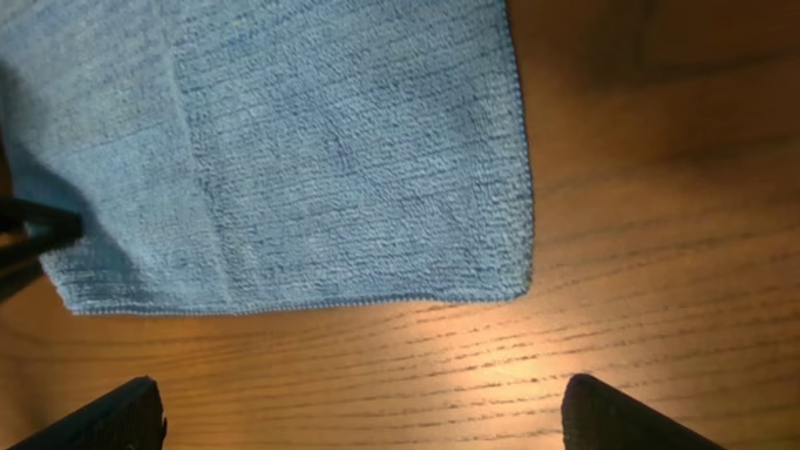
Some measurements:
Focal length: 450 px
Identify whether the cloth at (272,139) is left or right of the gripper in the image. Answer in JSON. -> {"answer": "left"}
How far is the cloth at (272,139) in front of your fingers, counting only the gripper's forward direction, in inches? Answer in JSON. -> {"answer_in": 5.0}
